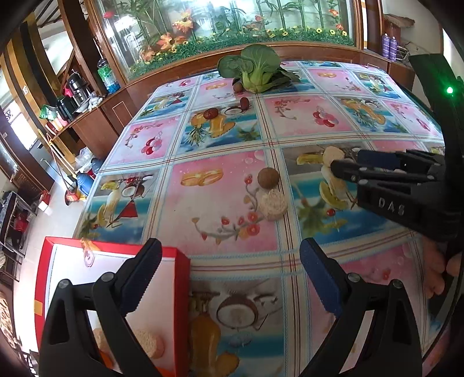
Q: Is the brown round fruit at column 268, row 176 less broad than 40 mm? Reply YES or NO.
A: YES.
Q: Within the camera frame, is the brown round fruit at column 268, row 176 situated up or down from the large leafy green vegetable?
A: Down.
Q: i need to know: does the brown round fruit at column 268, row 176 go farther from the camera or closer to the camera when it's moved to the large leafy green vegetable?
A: Farther.
